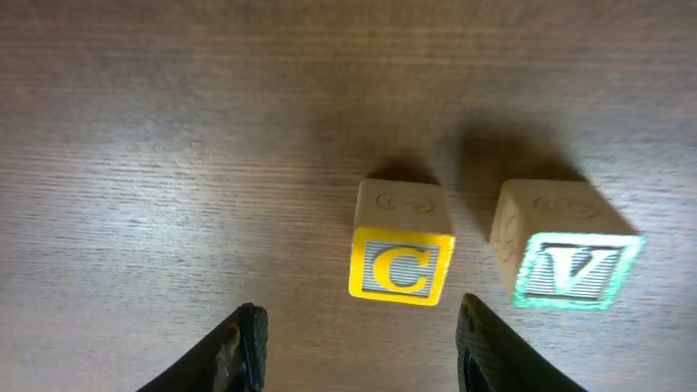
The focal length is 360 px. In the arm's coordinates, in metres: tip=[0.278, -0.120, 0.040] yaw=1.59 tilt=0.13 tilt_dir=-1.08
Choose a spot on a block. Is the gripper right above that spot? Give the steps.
Block: pixel (403, 227)
Where the gripper would land: (353, 268)
Offset right in the picture: about 0.015 m
Offset up in the picture: about 0.018 m
Picture right, in the arm's axes = (cos(yaw), sin(yaw)) = (cos(1.59), sin(1.59)) = (-0.019, 1.000)
Picture up, in the arm's axes = (-sin(yaw), cos(yaw)) = (-1.000, -0.019)
Move = offset right * picture right + offset up * picture up = 0.015 * (-0.019, 1.000) + 0.018 * (-1.000, -0.019) = (-0.018, 0.015) m
Target = tip + move = (0.278, -0.120) + (-0.018, 0.015) = (0.260, -0.105) m
Length of the move = sqrt((-0.018)^2 + 0.015^2) = 0.023 m
Lined up (within 0.02 m)? 0.023 >= 0.02, so no
